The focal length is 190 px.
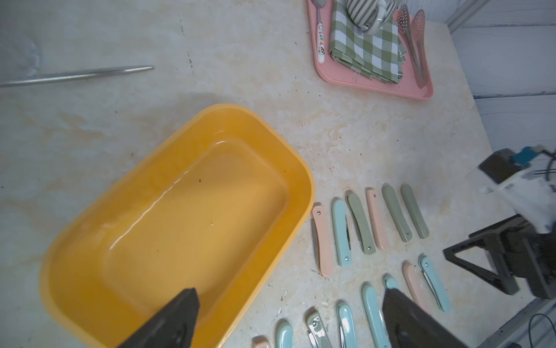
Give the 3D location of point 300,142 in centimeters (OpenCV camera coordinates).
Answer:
(3.0, -6.0, 32.2)

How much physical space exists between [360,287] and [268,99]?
12.55 inches

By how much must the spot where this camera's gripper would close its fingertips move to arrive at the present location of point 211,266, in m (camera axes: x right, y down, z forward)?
(-0.086, 0.046, 0.141)

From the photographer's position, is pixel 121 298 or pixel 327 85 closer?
pixel 121 298

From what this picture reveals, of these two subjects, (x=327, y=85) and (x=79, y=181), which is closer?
(x=79, y=181)

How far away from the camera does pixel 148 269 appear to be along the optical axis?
8.33 inches

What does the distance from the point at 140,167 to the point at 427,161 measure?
0.53m

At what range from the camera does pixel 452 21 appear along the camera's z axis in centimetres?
60.3

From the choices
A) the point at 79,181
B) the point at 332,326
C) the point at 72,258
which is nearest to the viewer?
the point at 72,258

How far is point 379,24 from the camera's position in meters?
0.39

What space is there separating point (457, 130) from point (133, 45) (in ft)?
2.33

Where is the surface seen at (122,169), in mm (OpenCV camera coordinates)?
(-185, -12, 225)

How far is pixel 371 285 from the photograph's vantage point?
12.49 inches

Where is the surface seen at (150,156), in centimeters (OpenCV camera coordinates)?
(-13.1, -2.2, 19.2)

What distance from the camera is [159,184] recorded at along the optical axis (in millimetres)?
228

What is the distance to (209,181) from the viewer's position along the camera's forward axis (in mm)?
255

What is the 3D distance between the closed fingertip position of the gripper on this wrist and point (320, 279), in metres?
0.22

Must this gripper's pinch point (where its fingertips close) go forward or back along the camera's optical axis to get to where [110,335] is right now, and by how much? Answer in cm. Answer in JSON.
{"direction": "forward", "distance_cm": 6.5}

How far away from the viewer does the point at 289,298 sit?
265 millimetres

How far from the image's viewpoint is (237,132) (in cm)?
27.3

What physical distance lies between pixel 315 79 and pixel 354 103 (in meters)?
0.09

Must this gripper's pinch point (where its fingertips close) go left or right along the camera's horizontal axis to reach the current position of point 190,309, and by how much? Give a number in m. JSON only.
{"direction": "left", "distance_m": 0.041}

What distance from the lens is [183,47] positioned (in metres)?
0.28

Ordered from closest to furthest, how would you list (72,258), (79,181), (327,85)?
(72,258) → (79,181) → (327,85)

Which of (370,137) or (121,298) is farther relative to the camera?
(370,137)

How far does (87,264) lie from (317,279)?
26.8 centimetres

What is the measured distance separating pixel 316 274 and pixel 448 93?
1.957 ft
